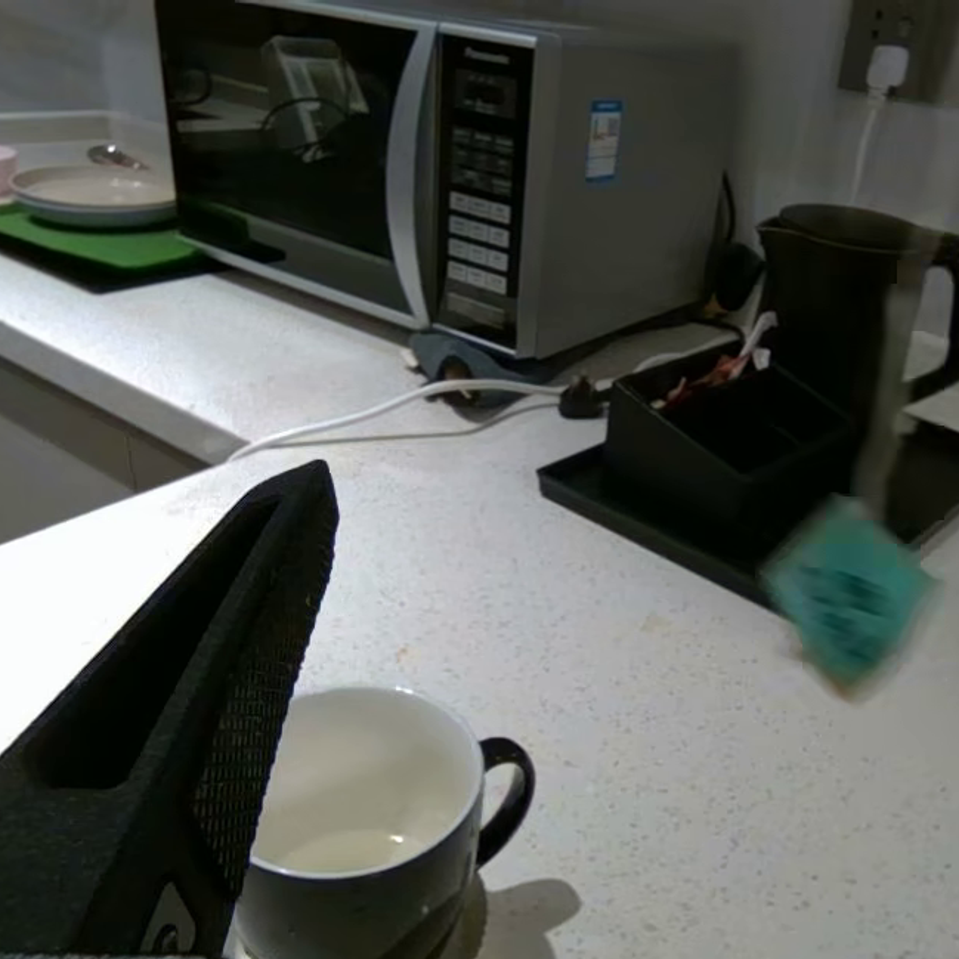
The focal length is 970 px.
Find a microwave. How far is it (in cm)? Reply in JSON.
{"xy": [452, 167], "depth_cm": 80.6}
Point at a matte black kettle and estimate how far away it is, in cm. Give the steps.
Pixel: (853, 260)
Endpoints: (871, 212), (871, 420)
Apparent span = 420 − 212 = 208 px
Real span ≈ 16.3 cm
Depth = focal length × real span ÷ apparent span = 970 × 16.3 ÷ 208 = 76.0 cm
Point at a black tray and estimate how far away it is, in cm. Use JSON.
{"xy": [950, 463], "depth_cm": 81.5}
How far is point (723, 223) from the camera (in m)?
1.063
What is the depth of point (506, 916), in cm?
40.0
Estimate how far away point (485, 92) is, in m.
0.762
